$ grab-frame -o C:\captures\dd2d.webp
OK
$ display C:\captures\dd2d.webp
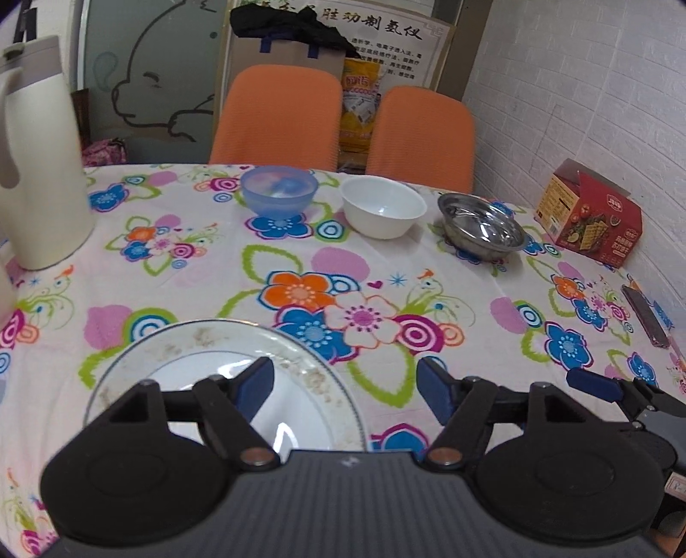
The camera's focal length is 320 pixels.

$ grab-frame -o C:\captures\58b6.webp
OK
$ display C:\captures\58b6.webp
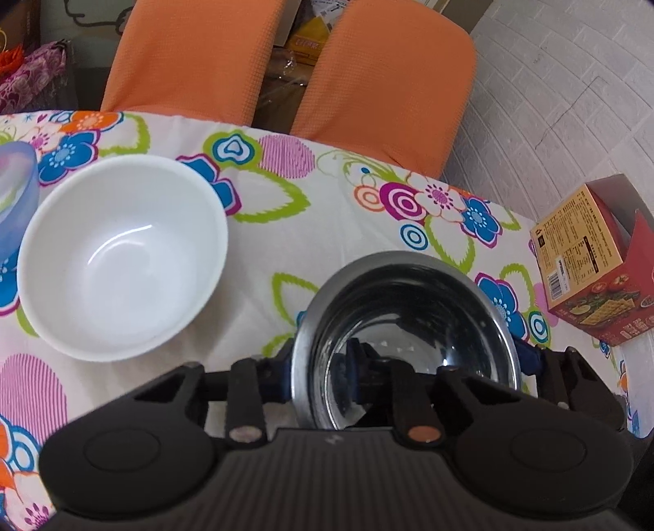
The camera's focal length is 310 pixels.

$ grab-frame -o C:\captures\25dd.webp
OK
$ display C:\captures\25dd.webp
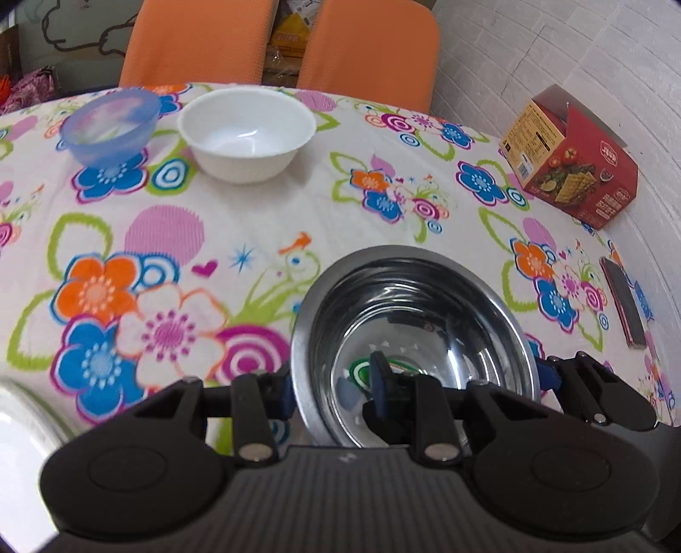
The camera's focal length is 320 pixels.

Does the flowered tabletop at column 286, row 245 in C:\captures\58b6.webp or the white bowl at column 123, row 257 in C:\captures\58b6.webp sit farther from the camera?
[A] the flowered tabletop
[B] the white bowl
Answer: A
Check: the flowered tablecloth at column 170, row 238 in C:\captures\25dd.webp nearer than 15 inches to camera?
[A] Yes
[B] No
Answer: A
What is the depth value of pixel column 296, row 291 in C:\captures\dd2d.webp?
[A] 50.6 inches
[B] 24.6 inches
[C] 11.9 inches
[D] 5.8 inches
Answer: C
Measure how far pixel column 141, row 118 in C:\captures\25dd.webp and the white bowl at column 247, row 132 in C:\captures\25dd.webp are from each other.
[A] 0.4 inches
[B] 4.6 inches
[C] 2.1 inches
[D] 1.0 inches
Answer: B
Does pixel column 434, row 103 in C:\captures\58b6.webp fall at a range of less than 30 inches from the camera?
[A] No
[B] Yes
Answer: B
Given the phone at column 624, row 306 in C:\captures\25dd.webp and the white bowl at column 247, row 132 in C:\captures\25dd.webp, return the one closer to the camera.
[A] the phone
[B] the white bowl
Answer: B
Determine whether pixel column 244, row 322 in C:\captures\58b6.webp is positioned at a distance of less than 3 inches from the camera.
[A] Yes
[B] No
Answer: B
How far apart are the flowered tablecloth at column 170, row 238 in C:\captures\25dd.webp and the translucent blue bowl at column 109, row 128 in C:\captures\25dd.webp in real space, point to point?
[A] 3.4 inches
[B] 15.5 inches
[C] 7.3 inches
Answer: C
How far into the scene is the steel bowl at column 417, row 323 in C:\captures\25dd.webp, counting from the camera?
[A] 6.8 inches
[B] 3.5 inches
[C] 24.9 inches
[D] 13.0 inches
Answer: A
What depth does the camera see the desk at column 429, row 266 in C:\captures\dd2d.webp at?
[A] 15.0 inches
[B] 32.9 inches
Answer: A
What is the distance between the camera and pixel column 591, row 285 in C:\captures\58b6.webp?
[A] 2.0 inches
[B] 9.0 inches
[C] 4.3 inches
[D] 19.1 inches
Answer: B
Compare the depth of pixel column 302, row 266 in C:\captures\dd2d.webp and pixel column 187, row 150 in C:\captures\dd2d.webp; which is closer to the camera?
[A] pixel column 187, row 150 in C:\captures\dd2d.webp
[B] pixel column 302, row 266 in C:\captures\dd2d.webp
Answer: B
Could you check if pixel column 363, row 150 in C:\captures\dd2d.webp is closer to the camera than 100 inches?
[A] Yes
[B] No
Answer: A
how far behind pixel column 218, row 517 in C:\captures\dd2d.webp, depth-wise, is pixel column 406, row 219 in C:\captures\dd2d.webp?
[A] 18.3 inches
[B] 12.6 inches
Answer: B
